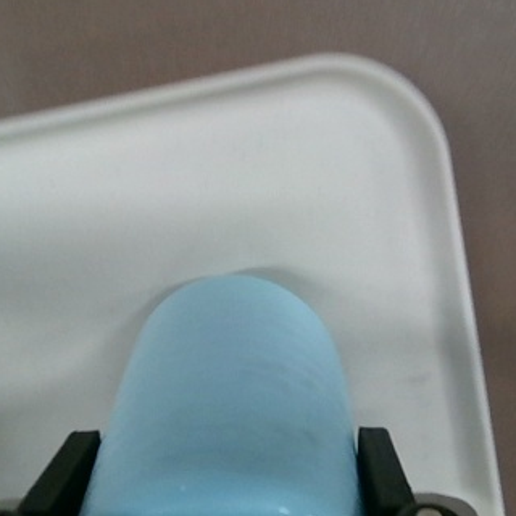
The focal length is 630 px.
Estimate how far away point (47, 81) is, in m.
0.182
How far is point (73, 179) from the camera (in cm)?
18.5
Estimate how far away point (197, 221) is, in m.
0.188
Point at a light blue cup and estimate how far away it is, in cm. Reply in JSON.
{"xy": [223, 494], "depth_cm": 11.0}
